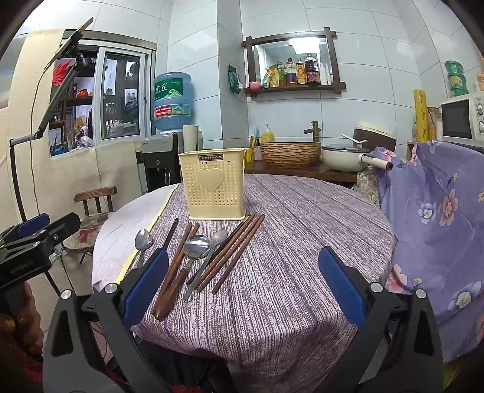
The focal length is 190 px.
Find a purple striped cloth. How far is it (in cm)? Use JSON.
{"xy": [274, 319], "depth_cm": 15.9}
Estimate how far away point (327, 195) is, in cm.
54.3
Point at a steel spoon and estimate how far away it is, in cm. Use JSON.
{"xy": [220, 235], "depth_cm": 32.8}
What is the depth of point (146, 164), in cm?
110.3
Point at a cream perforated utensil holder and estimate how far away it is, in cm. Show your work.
Location: (212, 175)
Edge pixels: (183, 186), (243, 183)
Span in pixels = √((243 − 183)² + (186 − 183)²) = 60 px
Physical span ≈ 13.2 cm
Depth = focal length × physical span ÷ span in pixels = 190 × 13.2 ÷ 60 = 41.8 cm
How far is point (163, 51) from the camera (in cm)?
106.7
